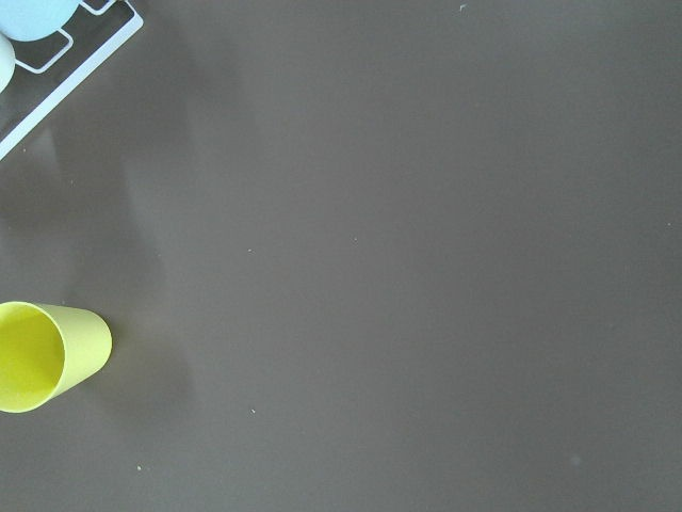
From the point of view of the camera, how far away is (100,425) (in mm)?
413

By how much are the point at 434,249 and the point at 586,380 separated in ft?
0.524

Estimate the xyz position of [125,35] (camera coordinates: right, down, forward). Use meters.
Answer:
(-0.187, -0.193, 0.427)

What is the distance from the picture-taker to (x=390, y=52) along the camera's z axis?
41.8 centimetres

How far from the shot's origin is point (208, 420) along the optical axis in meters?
0.409

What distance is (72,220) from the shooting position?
16.70 inches

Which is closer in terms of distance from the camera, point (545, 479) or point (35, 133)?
point (545, 479)

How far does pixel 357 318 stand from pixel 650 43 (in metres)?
0.332

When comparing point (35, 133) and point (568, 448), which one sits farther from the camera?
point (35, 133)

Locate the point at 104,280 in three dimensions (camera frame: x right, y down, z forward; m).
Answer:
(-0.200, 0.018, 0.420)

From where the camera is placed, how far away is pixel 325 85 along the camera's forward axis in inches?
16.50

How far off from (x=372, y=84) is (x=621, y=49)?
0.681 ft

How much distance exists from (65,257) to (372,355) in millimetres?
273

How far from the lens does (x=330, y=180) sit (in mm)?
414

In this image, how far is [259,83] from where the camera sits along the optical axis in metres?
0.422

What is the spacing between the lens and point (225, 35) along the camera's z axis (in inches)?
16.77

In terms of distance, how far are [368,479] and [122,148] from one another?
345 millimetres

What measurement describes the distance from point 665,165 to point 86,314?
1.585ft

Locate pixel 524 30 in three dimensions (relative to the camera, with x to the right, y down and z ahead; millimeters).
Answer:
(153, -191, 413)

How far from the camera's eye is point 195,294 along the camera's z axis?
1.362 ft
